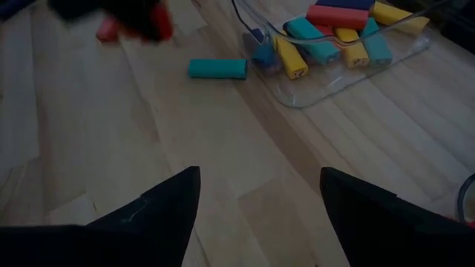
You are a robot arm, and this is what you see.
1. If a line-scan sensor read this frame column by column starting from the right edge, which would it capture first, the green block seen at column 213, row 69 or the long yellow-green plastic brick seen at column 295, row 67?
A) the long yellow-green plastic brick B) the green block
A
2. Which is safer from a crop that removes the top part of the photo, the green block seen at column 213, row 69 or the red chunky block seen at column 337, row 17?
A) the red chunky block B) the green block
B
3. Would pulling the red chunky block seen at column 337, row 17 toward the green block seen at column 213, row 69 mean dragging it to the left in the image?
A) no B) yes
B
